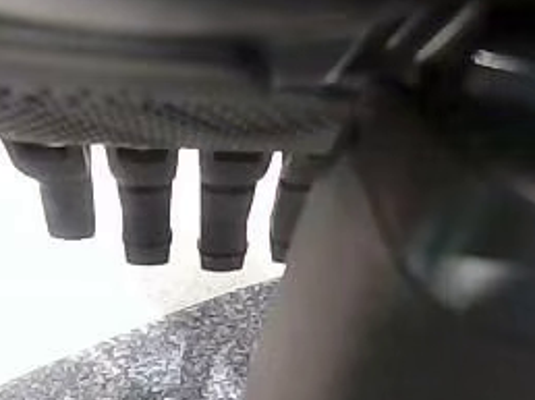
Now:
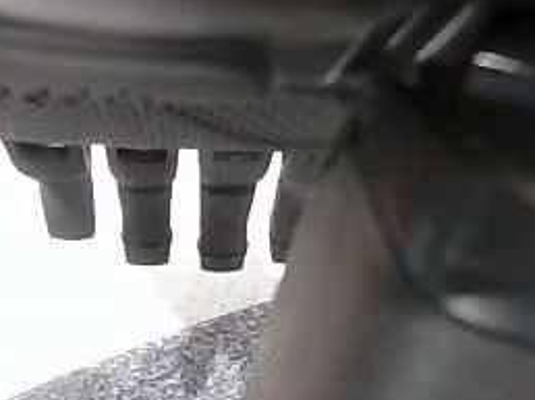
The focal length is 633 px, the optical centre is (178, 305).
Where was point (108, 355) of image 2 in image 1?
[92, 343]
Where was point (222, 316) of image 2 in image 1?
[209, 300]
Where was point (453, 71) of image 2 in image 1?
on the gripper
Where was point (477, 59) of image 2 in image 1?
on the gripper
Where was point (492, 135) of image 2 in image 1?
on the gripper
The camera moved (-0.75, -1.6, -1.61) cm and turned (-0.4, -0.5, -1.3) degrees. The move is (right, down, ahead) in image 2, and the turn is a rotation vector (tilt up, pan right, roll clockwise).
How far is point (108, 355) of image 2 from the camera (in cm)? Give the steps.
Match in image 1: (92, 343)
Lens distortion: small
Corrected for the turn = (92, 343) rotated by (0.4, 0.5, 1.3) degrees = (97, 337)
Disparity in y = 337 − 355 = -18 px
Pixels from centre = 337 − 305 = 32 px
Depth = (focal length × move down − pixels from centre × move ahead) / disparity = (633 × (-1.6) − 32 × (-1.61)) / (-18) = (-1012.8 − (-51.52)) / (-18) = -961.28 / (-18) = 53.4 cm
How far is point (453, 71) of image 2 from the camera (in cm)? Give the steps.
Match in image 1: it moves with the camera, so can't triangulate
Estimated depth ≈ 5.8 cm
